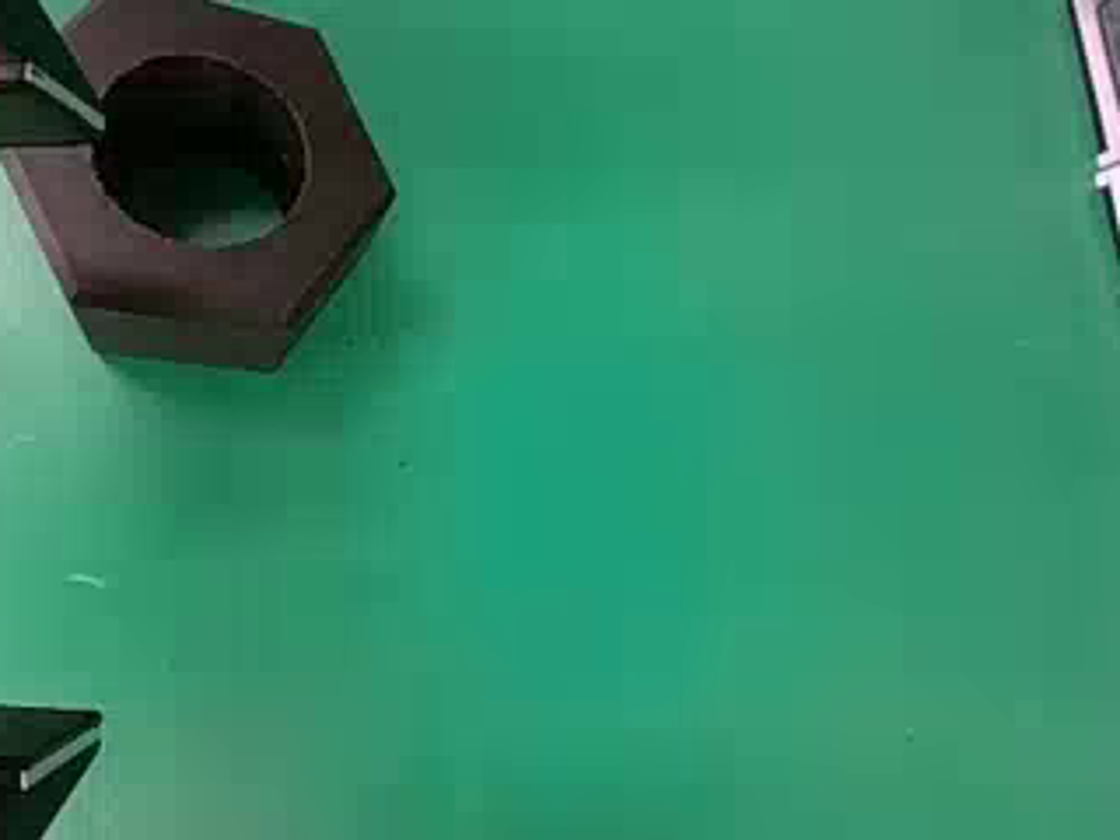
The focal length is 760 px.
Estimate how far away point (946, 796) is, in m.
0.297
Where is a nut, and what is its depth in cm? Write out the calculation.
Location: (215, 78)
Opposite edges: (46, 252), (351, 105)
Span in the image = √((351 - 46)² + (252 - 105)²) = 339 px
Physical span ≈ 8.4 cm
Depth = focal length · physical span / span in the image = 760 · 8.4 / 339 = 18.8 cm
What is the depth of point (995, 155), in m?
0.362
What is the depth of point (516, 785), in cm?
24.2
